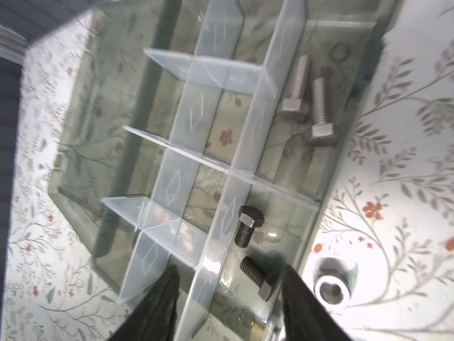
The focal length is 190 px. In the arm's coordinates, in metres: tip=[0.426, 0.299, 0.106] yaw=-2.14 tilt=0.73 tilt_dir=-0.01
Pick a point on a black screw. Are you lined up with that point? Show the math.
Black screw: pixel (250, 216)
Going straight down, the gripper lands at: (271, 236)
Gap right in the picture ≈ -0.012 m
Gap up in the picture ≈ 0.019 m
Picture right, in the arm's axes = (cos(yaw), sin(yaw)) = (cos(-2.14), sin(-2.14)) = (-0.539, -0.842)
Picture up, in the arm's axes = (-sin(yaw), cos(yaw)) = (0.842, -0.539)
Move = gap right · picture right + gap up · picture up = -0.012 · (-0.539, -0.842) + 0.019 · (0.842, -0.539) = (0.022, 0.000) m
Target = tip + move = (0.426, 0.299) + (0.022, 0.000) = (0.448, 0.299) m
Distance to move = √(0.022² + 0.000²) = 0.022 m
Lined up (within 0.02 m)? 0.022 ≥ 0.02, so no
